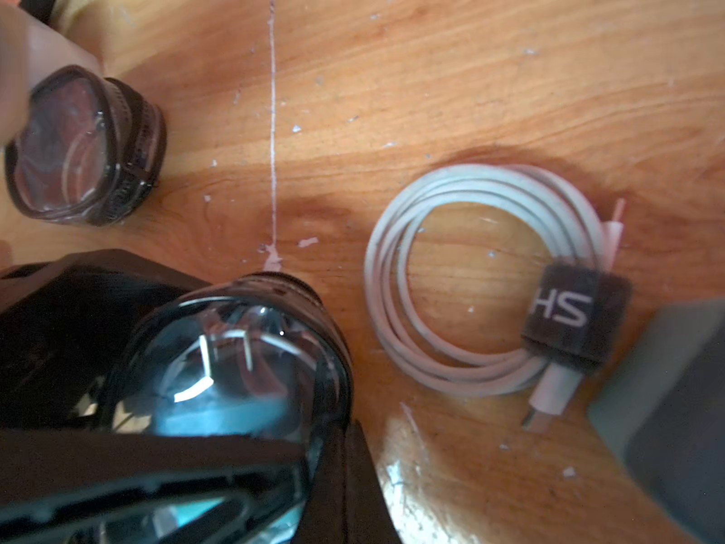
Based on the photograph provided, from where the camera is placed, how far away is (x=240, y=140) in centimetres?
15.9

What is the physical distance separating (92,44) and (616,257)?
37.4cm

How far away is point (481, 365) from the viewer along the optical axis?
105 mm

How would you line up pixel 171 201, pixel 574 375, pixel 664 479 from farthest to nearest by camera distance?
1. pixel 171 201
2. pixel 574 375
3. pixel 664 479

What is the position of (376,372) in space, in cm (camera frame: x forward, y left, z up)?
(11.8, -0.5, -3.6)

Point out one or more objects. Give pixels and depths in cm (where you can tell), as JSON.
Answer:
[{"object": "grey-teal adapter", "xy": [696, 400], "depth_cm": 5.7}, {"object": "coiled white cable", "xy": [485, 283]}]

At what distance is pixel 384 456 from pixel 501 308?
0.215 ft

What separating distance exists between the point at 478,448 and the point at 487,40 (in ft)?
0.439

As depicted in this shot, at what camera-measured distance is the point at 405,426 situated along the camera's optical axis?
0.113 metres

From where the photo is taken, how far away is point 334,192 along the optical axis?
0.133m

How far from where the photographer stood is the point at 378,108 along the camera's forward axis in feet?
0.421

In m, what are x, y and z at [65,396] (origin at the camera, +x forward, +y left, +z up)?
(0.095, 0.098, -0.038)

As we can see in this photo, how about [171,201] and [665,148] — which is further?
[171,201]

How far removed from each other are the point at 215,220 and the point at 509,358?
150mm

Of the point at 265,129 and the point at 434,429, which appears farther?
the point at 265,129

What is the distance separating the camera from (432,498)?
0.107 metres

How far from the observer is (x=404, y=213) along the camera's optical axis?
11.5 centimetres

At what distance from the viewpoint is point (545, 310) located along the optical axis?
0.086 metres
